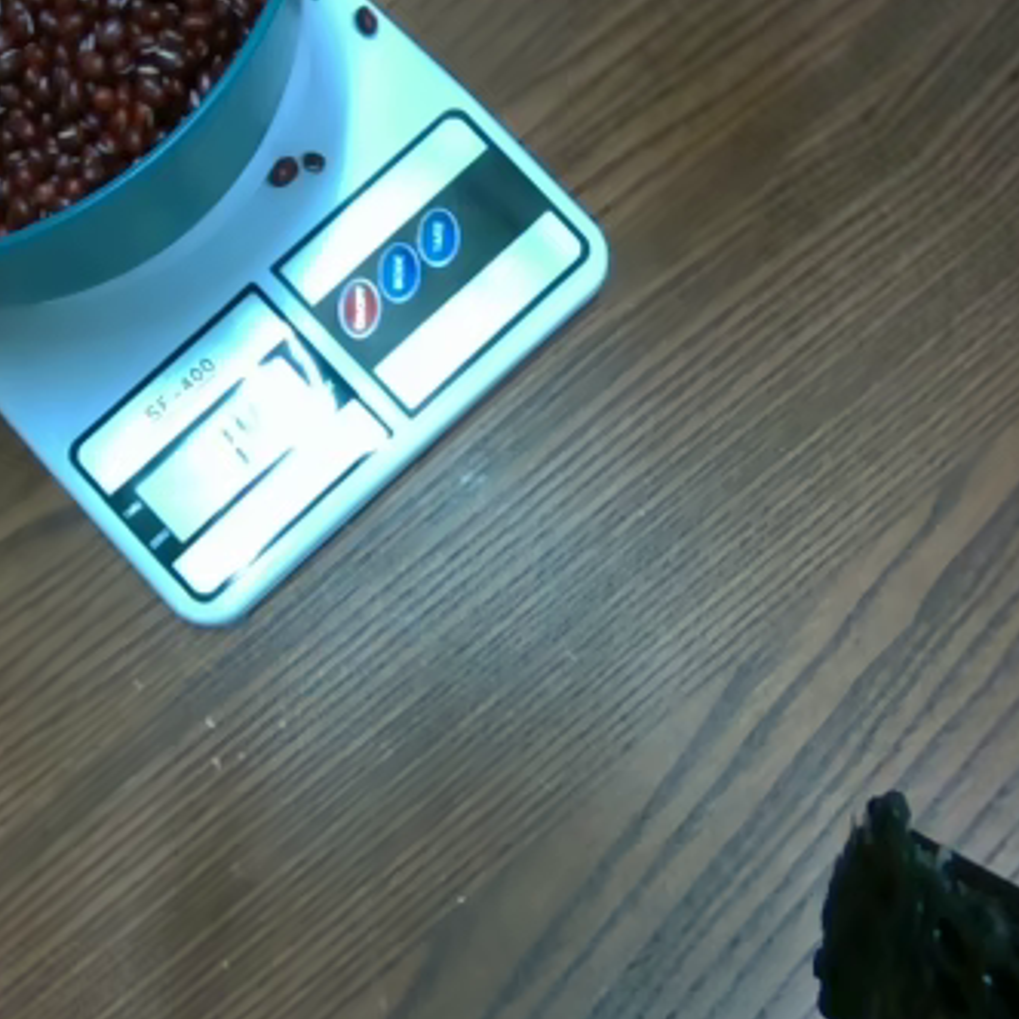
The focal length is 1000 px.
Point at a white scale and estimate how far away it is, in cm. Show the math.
Location: (231, 388)
Edge pixels: (62, 480), (481, 106)
Apparent size = √((481 - 62)² + (480 - 106)²) = 562 px
Real size ≈ 15.1 cm
Depth = focal length · real size / apparent size = 1000 · 15.1 / 562 = 26.9 cm
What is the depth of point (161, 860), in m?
0.27
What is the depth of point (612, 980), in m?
0.25
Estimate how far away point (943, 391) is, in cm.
26.7
